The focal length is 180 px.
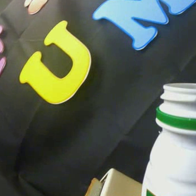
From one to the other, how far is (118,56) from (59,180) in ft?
2.147

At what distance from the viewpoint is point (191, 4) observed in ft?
1.779

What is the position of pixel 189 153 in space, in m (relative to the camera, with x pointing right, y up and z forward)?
(0.039, -0.029, 0.071)

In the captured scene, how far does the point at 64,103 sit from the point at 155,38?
1.389 ft

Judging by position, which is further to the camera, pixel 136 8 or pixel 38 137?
pixel 38 137

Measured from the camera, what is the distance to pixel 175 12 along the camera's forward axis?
0.565m

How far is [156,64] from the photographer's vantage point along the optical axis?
0.597 metres

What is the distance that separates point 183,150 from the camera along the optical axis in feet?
0.240

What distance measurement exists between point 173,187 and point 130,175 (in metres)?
0.666

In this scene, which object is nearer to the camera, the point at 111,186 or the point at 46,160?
the point at 111,186

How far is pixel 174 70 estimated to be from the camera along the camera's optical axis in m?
0.575

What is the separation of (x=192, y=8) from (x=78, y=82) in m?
0.509

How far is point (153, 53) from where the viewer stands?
1.966 feet

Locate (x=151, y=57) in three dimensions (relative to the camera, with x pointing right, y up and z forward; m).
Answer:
(0.171, 0.158, 0.602)

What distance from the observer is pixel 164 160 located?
0.079 meters

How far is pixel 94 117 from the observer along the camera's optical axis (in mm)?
688

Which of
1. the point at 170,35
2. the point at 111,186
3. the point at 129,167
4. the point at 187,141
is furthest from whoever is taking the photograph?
the point at 129,167
